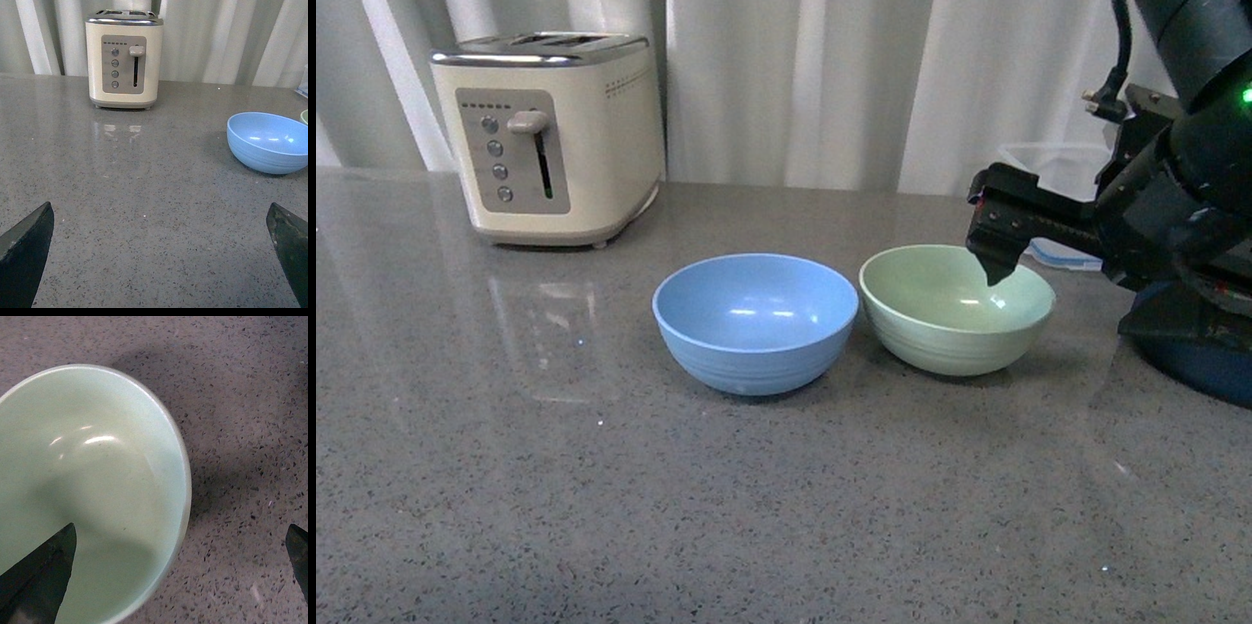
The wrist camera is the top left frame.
Tell me how much farther the gripper must advance to line up with the blue bowl located at (274, 140). [centimeters] Round it. 31 centimetres
what sideways move puts the gripper in line with the blue bowl located at (274, 140) in centimeters? Round it. right by 23 centimetres
